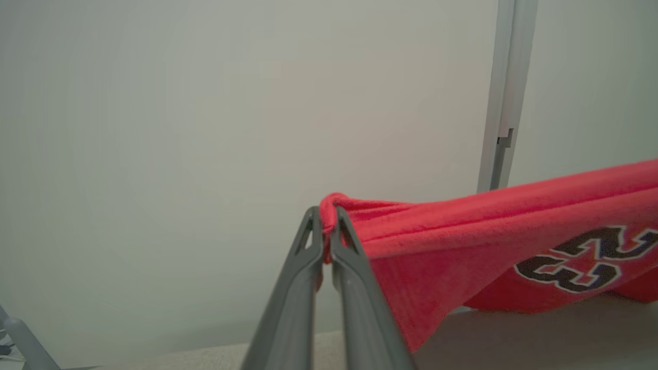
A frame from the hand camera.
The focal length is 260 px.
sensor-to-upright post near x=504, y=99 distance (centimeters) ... 43.5
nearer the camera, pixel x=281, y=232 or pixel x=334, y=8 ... pixel x=334, y=8
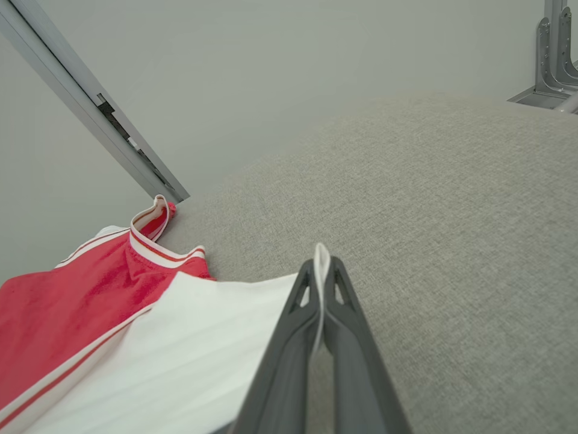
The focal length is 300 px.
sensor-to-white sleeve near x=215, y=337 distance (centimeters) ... 16.4
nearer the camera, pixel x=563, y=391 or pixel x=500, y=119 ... pixel x=563, y=391
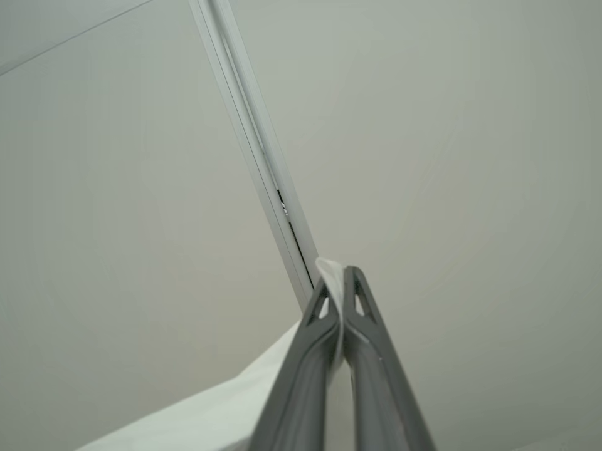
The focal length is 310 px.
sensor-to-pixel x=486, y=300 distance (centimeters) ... 55.8
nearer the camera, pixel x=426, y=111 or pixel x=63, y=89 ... pixel x=426, y=111
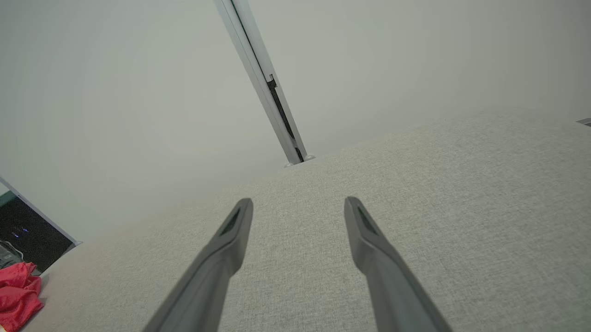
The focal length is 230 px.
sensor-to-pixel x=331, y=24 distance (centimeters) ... 55.2
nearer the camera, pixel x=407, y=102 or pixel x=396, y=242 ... pixel x=396, y=242
